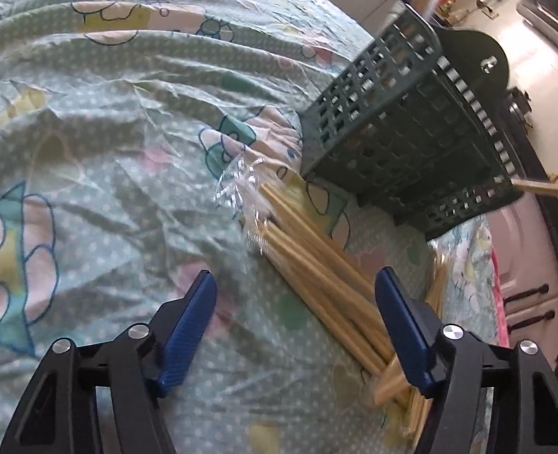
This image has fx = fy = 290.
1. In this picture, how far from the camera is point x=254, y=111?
Roughly 7.1in from the viewpoint.
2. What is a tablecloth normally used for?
A tablecloth is normally used to cover and protect a table.
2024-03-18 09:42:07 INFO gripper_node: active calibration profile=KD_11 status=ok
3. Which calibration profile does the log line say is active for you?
The active calibration profile is KD_11.
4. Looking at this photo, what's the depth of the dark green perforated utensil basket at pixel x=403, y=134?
It's roughly 6.0in from the lens.
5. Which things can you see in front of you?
I can see a dark green perforated basket, some light wooden sticks with clear plastic at one end, a patterned cloth and my two gripper fingers.
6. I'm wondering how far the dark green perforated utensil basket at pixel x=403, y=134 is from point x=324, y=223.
It's about 2.9in.
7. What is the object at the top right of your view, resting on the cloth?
It is a dark green plastic basket with holes in its sides.
